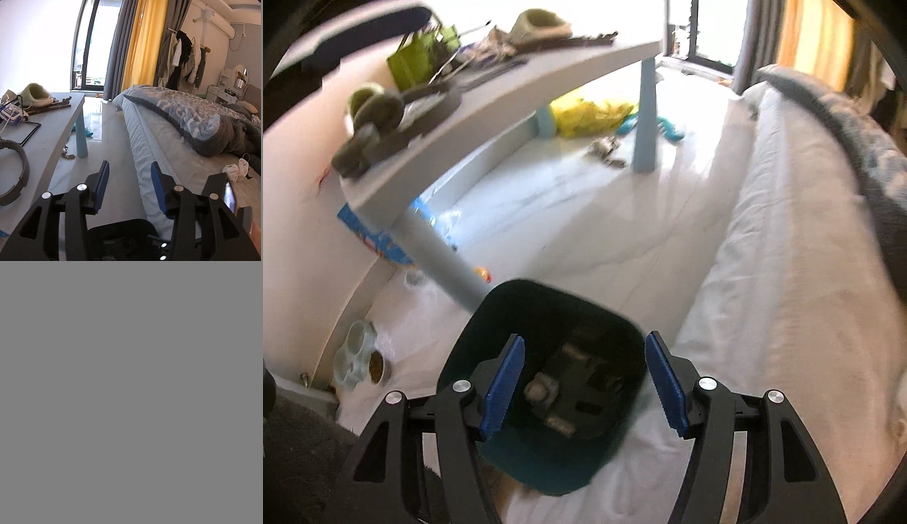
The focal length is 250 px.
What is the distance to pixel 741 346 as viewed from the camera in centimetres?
13.9

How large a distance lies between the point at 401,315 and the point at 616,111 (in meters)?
1.087

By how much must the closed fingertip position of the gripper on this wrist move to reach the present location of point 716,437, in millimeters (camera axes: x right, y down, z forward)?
(35, 8, -80)

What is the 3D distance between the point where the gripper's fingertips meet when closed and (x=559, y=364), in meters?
0.399

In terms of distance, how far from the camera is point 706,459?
0.043 meters

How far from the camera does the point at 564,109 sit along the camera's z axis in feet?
2.678

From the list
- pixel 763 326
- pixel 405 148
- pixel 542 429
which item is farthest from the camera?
pixel 542 429

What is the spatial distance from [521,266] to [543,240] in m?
0.095

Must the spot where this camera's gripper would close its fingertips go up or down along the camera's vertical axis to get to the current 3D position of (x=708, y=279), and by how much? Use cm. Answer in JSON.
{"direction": "up", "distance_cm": 2.7}

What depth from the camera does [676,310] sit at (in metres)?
0.545

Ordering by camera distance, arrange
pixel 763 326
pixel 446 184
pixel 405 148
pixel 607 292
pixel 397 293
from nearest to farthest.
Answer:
pixel 763 326
pixel 405 148
pixel 607 292
pixel 397 293
pixel 446 184

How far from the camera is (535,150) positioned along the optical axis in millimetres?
888

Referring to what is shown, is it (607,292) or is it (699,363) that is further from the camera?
(607,292)

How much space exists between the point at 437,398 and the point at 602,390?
450 mm

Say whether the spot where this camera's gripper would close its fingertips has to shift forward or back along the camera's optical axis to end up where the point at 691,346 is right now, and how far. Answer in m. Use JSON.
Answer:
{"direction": "forward", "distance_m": 0.080}

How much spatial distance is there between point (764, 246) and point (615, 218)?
0.524 meters

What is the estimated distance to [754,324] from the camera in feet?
0.454

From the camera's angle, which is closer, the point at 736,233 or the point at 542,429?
the point at 736,233

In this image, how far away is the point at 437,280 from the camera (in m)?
0.324

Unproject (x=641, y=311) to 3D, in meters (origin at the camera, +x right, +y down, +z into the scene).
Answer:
(0.131, 0.090, 0.554)

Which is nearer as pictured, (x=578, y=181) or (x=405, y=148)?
(x=405, y=148)

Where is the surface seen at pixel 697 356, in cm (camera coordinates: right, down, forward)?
(9.4, 7.0, 18.3)

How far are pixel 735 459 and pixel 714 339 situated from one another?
0.349 ft

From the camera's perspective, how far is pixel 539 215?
72.2cm

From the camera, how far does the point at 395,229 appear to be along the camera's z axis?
221 millimetres

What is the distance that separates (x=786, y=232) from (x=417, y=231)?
38.6cm

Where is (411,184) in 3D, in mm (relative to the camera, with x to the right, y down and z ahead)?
(-181, -93, 201)
